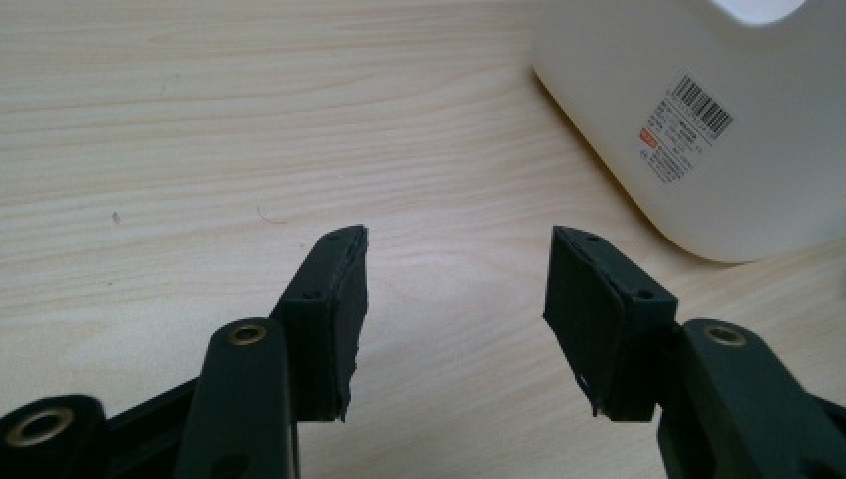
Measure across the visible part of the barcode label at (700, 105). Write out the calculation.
True size ≈ 2.3 cm
Edges: (678, 83), (723, 128)
Size in pixels = √((723 − 678)² + (128 − 83)²) = 64 px
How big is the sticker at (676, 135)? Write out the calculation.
True size ≈ 3.3 cm
Edges: (651, 166), (709, 96)
Size in pixels = √((709 − 651)² + (166 − 96)²) = 91 px
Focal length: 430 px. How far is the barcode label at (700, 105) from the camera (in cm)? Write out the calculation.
Distance from the camera = focal length × true size / size in pixels = 430 × 2.3 / 64 = 15.5 cm
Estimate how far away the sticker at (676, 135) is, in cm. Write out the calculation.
Distance from the camera = focal length × true size / size in pixels = 430 × 3.3 / 91 = 15.6 cm
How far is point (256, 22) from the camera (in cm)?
24.5
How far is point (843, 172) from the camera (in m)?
0.136
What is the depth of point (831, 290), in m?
0.192
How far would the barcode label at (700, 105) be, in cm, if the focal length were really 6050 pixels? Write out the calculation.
Distance from the camera = focal length × true size / size in pixels = 6050 × 2.3 / 64 = 217.4 cm
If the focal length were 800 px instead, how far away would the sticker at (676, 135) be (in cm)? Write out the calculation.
Distance from the camera = focal length × true size / size in pixels = 800 × 3.3 / 91 = 29.0 cm
